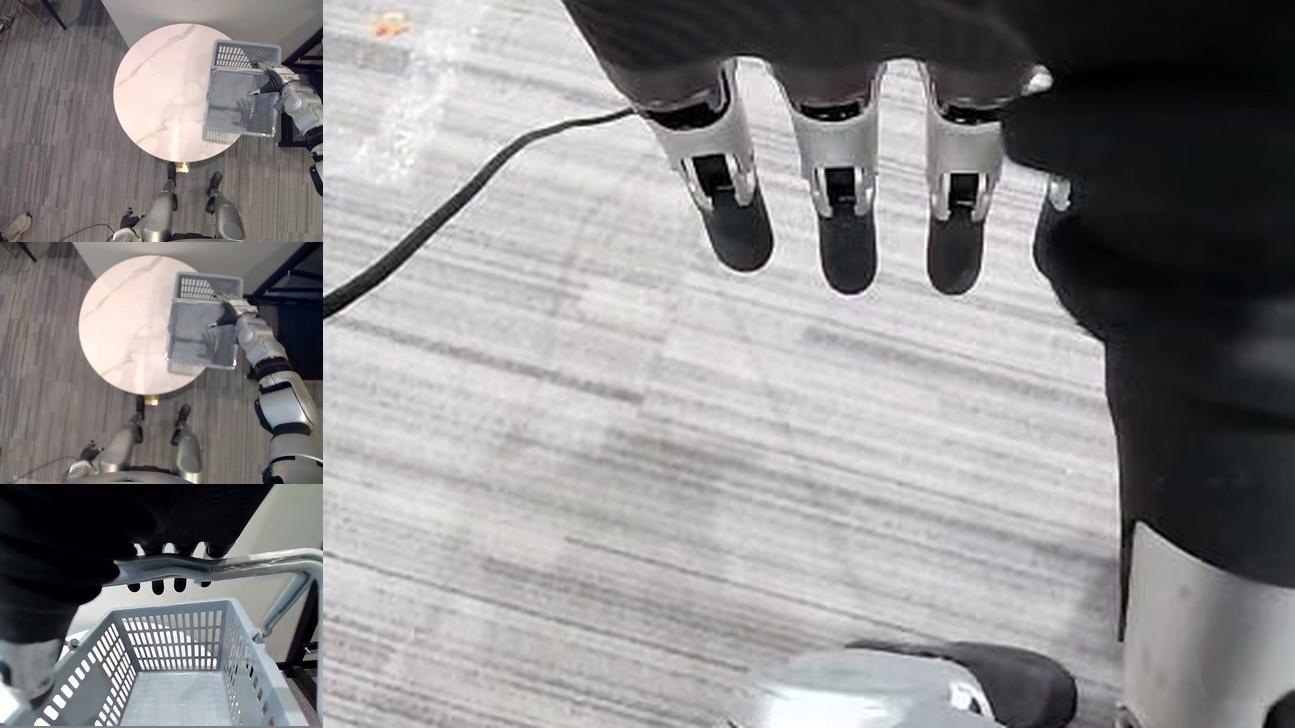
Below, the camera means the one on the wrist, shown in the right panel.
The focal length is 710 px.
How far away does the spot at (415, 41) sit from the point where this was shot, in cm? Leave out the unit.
79.8

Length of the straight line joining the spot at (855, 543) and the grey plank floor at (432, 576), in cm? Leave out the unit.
33.1

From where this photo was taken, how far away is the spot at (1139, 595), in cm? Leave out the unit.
6.9

